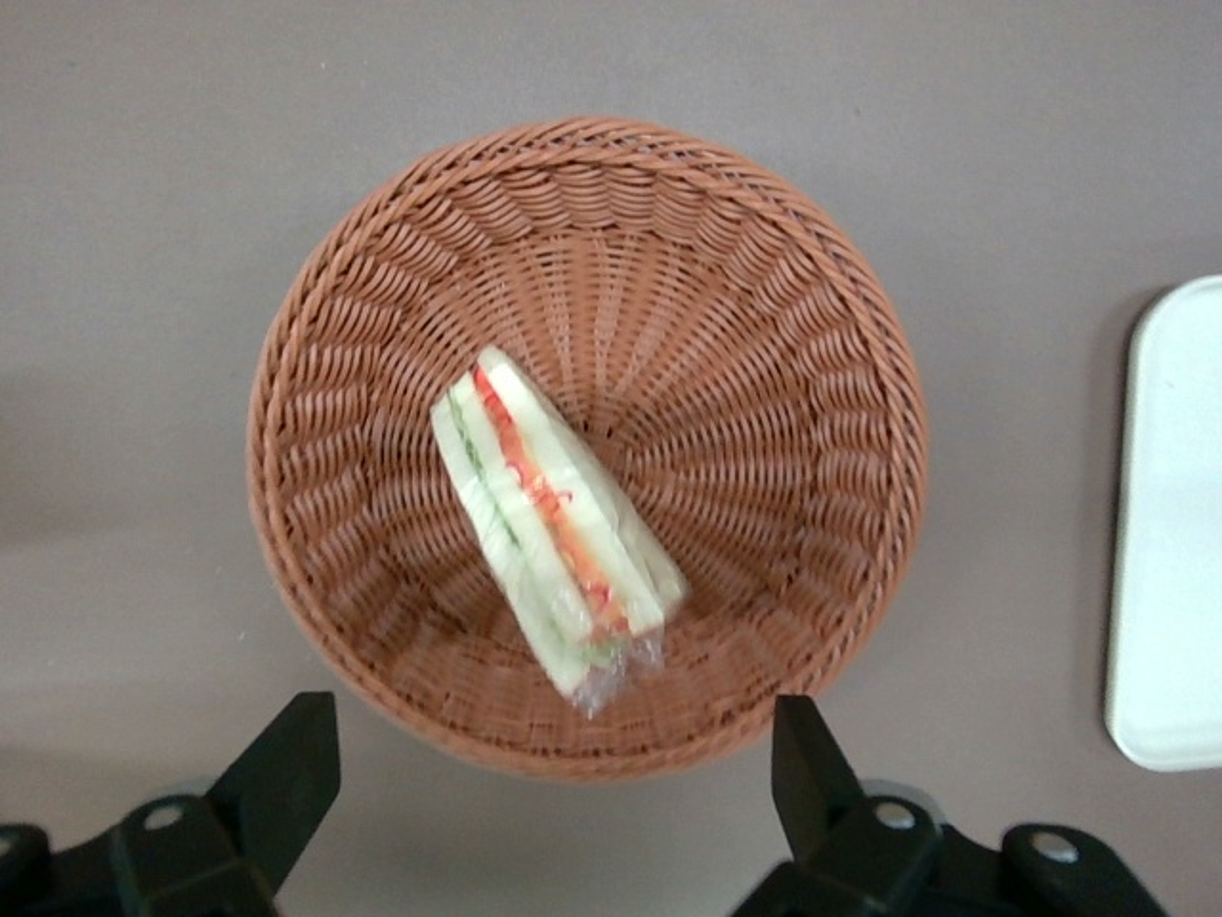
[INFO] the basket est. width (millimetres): 288
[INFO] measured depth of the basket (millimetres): 355
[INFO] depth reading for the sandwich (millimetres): 281
